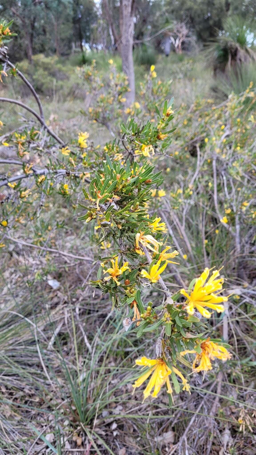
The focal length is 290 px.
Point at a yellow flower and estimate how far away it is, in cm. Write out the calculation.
Position in the image: (157, 376)
Edges: (136, 364), (188, 385)
Size in the image = √((188 - 136)² + (385 - 364)²) = 56 px
Physical size ≈ 5.6 cm
Depth = focal length · physical size / size in the image = 290 · 5.6 / 56 = 29.0 cm
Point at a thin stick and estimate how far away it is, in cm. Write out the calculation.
Position in the image: (50, 250)
Edges: (6, 237), (93, 260)
Size in the image = √((93 - 6)² + (260 - 237)²) = 90 px
Physical size ≈ 20.9 cm
Depth = focal length · physical size / size in the image = 290 · 20.9 / 90 = 67.3 cm
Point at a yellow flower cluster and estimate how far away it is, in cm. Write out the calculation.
Position in the image: (205, 294)
Edges: (192, 314), (219, 271)
Size in the image = √((219 - 192)² + (314 - 271)²) = 51 px
Physical size ≈ 4.8 cm
Depth = focal length · physical size / size in the image = 290 · 4.8 / 51 = 27.3 cm
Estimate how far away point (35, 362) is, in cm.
69.3
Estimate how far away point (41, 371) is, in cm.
68.6
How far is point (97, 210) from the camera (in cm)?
32.3
